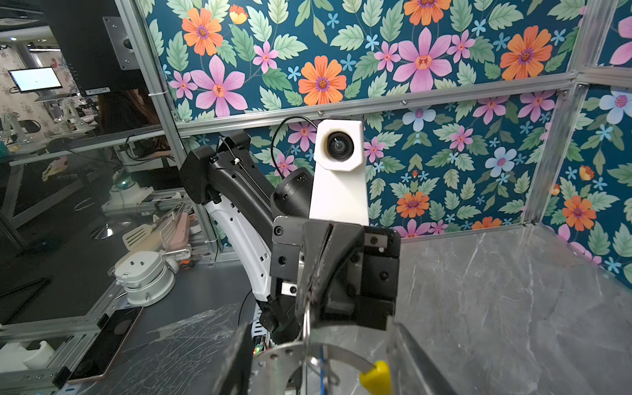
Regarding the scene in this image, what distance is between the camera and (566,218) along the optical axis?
0.706m

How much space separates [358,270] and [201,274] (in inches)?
26.85

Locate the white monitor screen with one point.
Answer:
(35,79)

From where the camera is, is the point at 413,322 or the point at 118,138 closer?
the point at 413,322

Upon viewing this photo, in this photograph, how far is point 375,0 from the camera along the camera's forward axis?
21.75 inches

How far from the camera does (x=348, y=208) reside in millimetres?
219

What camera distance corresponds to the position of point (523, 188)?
0.780 meters

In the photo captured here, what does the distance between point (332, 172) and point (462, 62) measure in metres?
0.602

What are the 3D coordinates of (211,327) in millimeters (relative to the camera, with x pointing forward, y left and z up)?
(593, 241, -283)

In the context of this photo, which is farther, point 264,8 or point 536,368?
point 264,8

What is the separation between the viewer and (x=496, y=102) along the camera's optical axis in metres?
0.659

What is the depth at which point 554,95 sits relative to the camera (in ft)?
2.141

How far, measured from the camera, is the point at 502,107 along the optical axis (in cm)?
66.5

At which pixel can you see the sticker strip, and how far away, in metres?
(97, 91), 0.645 metres

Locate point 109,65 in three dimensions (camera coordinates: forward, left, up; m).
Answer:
(0.645, 0.531, 0.320)

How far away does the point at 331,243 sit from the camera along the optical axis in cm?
16.3

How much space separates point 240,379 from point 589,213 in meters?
0.921

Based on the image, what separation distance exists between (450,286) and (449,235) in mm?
193

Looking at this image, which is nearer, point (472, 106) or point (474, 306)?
point (474, 306)
